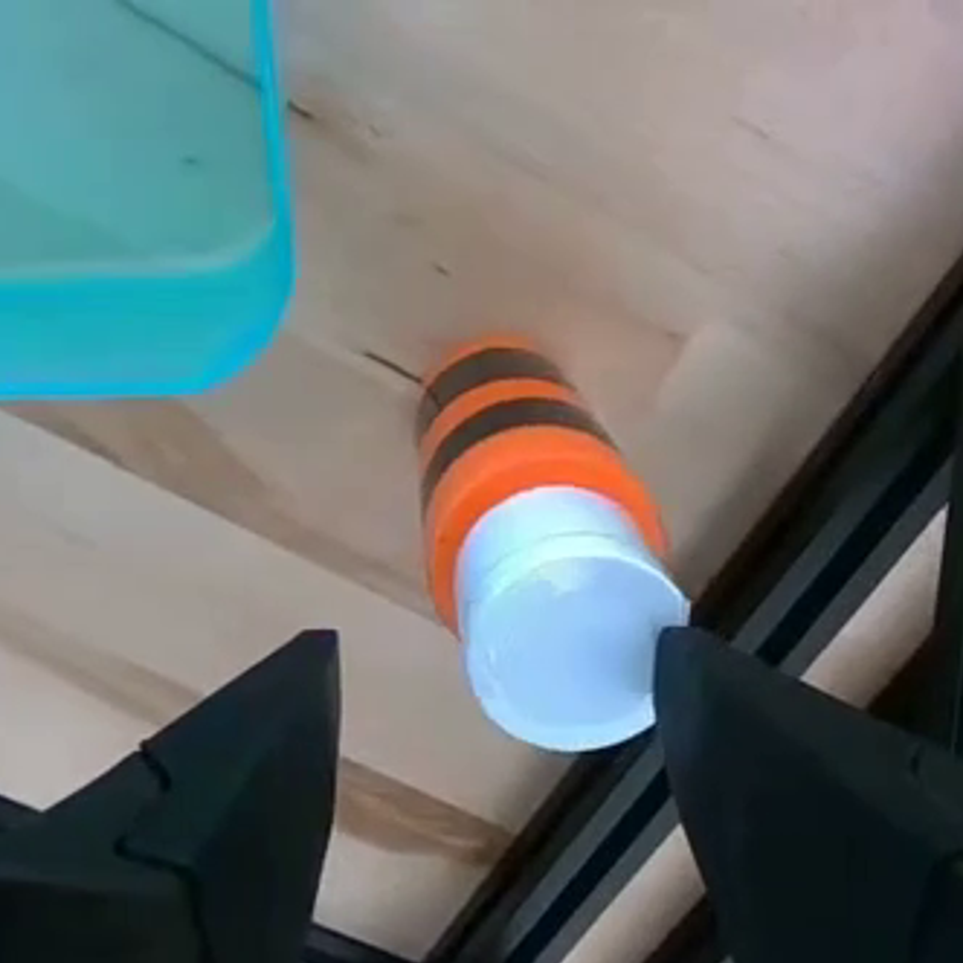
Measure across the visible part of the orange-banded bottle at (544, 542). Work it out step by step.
Real span ≈ 3.2 cm
Edge pixels: (430, 593), (647, 497)
Span in the image = √((647 − 430)² + (593 − 497)²) = 237 px
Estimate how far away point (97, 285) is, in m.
0.186
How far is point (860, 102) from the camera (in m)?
0.175
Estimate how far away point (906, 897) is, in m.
0.062
